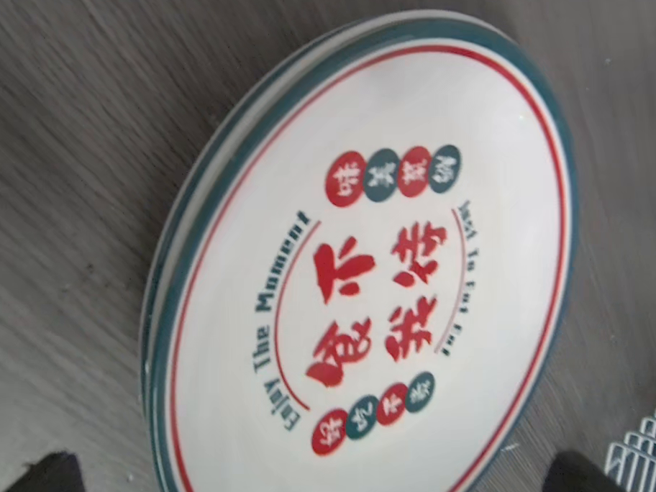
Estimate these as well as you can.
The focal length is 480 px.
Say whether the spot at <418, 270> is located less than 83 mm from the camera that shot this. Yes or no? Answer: no
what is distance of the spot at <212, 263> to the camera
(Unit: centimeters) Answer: 12.6 cm, roughly.
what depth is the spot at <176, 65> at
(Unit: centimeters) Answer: Its depth is about 13.7 cm.
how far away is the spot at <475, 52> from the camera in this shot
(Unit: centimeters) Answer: Depth: 15.4 cm.
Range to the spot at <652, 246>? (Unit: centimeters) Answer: 38.2 cm from the camera.
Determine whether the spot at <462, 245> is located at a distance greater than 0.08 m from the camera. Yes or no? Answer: yes
